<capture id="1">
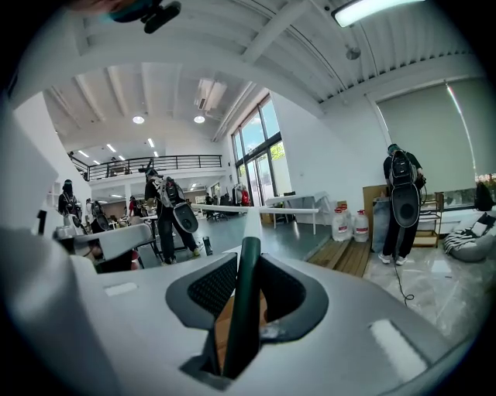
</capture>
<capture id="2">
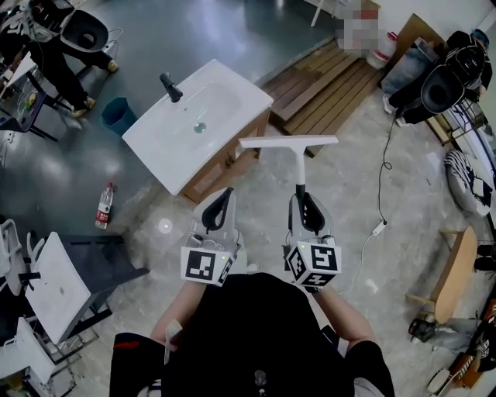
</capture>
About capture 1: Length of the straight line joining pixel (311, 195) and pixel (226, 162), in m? 5.46 metres
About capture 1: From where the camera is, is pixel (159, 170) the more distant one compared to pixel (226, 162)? nope
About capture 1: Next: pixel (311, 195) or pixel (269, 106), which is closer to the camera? pixel (311, 195)
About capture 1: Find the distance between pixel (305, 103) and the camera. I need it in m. 1.65 metres
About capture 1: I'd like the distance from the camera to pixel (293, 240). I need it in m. 1.89 metres
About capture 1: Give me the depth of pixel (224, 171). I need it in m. 6.79 metres
